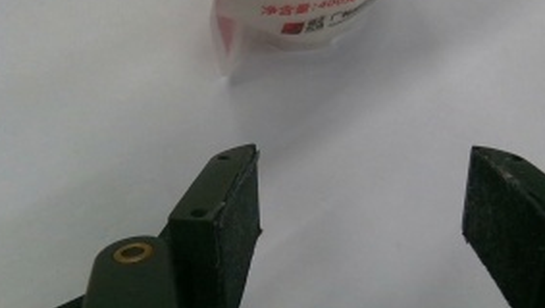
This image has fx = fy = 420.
camera range to the spot at pixel x=99, y=233	0.153 m
foreground pick, the spot at pixel x=413, y=56 vs the spot at pixel x=395, y=201	the spot at pixel x=395, y=201
depth at the spot at pixel x=386, y=95	0.182 m
depth of the spot at pixel x=278, y=247	0.155 m
the spot at pixel x=230, y=24 distance from lens	0.158 m
the spot at pixel x=54, y=299 observed depth	0.145 m
the spot at pixel x=413, y=56 to the spot at pixel x=99, y=233 straight line	0.151 m
